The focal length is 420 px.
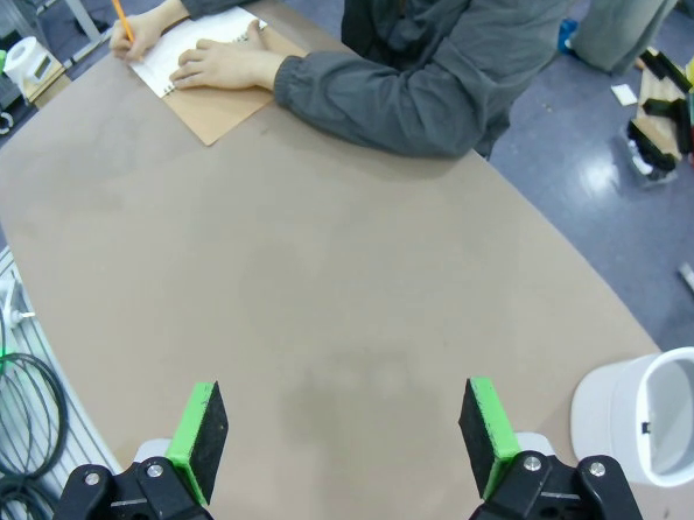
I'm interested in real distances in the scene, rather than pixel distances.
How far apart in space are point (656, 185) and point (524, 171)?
0.672 m

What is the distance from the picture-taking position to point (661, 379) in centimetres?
36.4

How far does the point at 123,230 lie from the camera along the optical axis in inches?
19.83

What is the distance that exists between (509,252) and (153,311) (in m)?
0.432

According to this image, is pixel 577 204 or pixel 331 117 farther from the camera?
pixel 577 204

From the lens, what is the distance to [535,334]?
0.450 meters

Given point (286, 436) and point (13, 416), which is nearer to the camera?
point (286, 436)

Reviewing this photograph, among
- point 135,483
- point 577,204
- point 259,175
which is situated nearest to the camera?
point 135,483

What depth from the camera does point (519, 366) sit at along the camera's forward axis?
1.440ft

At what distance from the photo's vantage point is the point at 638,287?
4.449 ft

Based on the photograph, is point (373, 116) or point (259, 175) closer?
point (373, 116)

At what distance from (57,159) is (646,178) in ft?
6.267

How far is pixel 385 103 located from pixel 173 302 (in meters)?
0.340

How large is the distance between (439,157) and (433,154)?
18 millimetres

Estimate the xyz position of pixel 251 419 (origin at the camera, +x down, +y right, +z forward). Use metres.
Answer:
(0.172, -0.104, 0.429)

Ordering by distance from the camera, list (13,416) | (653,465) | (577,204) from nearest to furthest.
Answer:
(653,465) < (13,416) < (577,204)

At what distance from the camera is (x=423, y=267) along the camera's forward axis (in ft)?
1.570

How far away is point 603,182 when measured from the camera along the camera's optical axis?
1493 millimetres

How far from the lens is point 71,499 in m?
0.069

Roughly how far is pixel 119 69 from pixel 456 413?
0.728 metres

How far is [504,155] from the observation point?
153.2 cm

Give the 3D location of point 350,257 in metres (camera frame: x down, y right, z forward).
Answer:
(-0.003, 0.004, 0.484)

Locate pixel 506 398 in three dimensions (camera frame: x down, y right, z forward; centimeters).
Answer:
(15.2, 17.7, 42.8)
